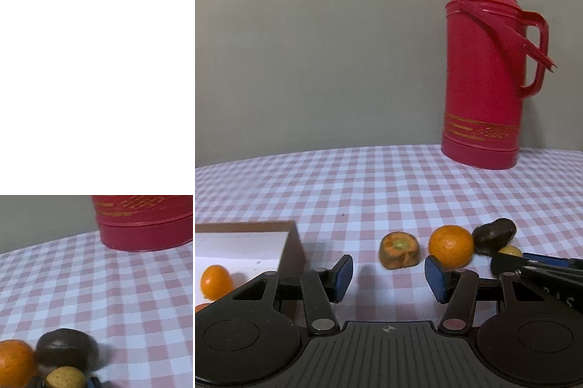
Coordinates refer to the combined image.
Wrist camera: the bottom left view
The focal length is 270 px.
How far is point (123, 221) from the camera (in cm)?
30.6
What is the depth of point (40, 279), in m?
0.330
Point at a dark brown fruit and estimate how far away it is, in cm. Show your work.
Position in the image: (66, 351)
Opposite edges: (37, 345), (98, 352)
Apparent span = √((98 - 37)² + (352 - 345)²) = 61 px
Actual span ≈ 4.1 cm
Distance from the camera = focal length × actual span / apparent span = 270 × 4.1 / 61 = 18.1 cm
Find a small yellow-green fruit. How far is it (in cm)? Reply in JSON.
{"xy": [64, 385], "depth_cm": 13.4}
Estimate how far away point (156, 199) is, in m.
0.274
